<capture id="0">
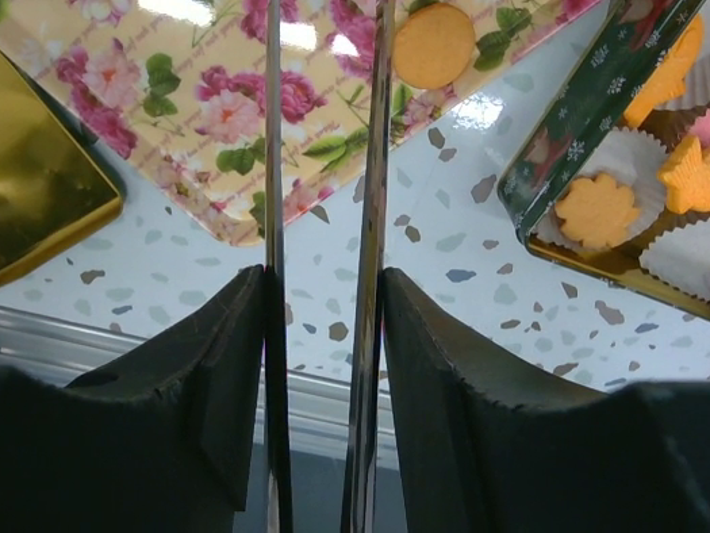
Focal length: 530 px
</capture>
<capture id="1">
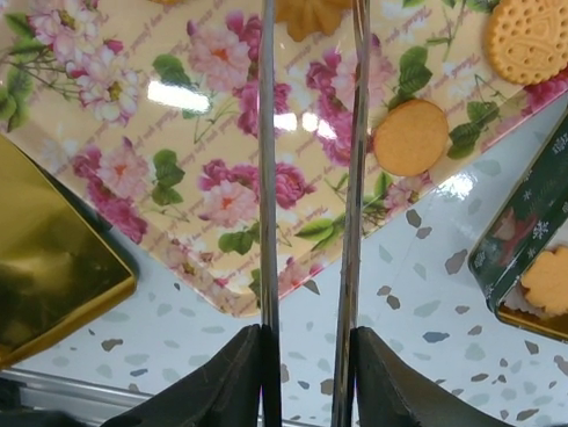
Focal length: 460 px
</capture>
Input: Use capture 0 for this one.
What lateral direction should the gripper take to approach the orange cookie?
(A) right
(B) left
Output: A
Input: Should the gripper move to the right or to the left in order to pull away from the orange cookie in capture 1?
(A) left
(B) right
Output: A
